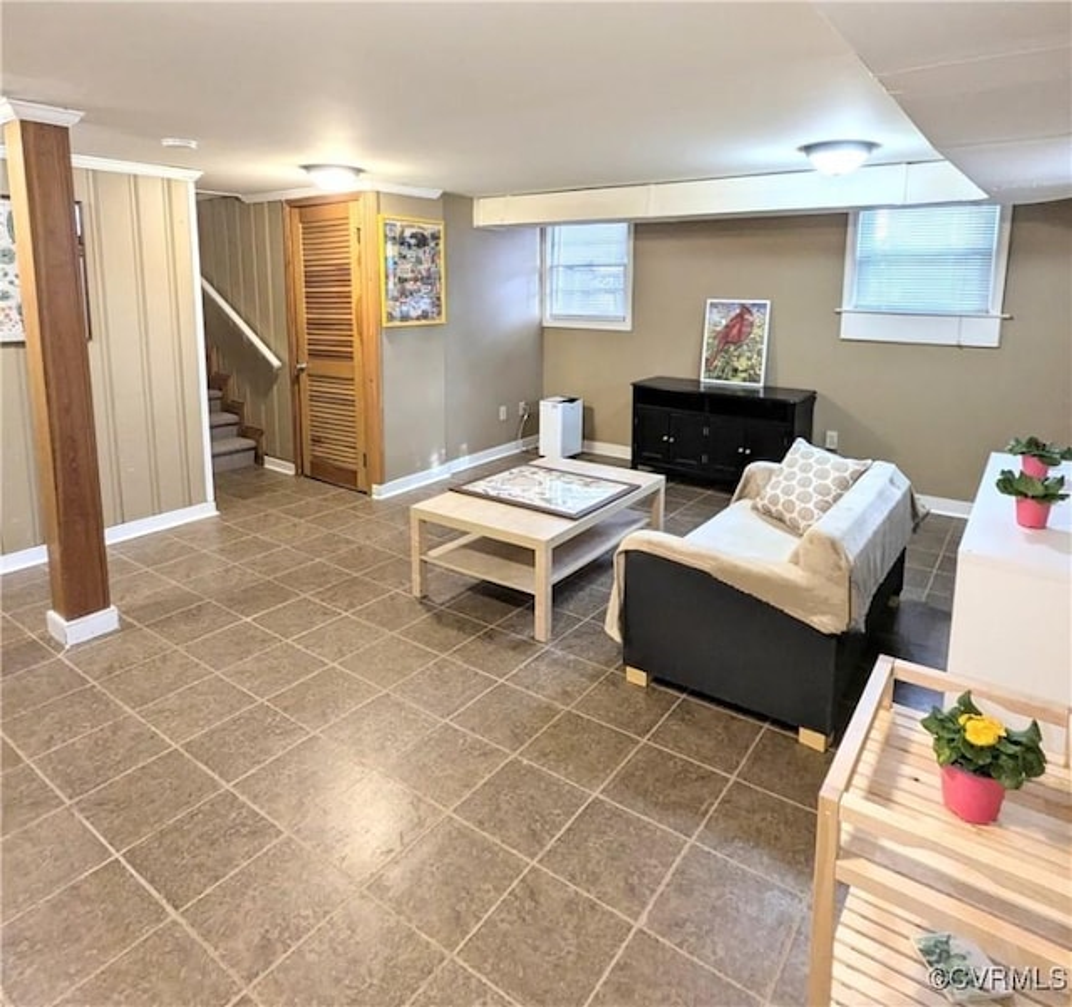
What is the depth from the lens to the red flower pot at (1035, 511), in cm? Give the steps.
Opposite edges: (1015, 509), (1051, 509)
Physical span parallel to the image plane ~ 10.9 cm
Span in pixels = 1051 - 1015 = 36 px
Focal length ~ 770 px
Depth = focal length * physical span / span in pixels = 770 * 10.9 / 36 = 233.1 cm
